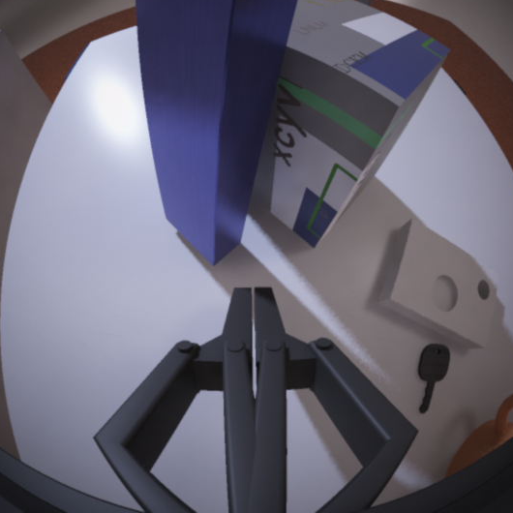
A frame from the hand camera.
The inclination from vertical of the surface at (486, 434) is 0°.
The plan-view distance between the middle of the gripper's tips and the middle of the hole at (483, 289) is 0.160 m.
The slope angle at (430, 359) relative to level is 0°.
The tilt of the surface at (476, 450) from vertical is 0°.
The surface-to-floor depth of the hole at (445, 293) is 0.005 m.
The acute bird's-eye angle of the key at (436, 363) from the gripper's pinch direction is 73°.
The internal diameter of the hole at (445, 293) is 0.024 m.
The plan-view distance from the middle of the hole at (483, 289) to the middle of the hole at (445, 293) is 0.041 m.
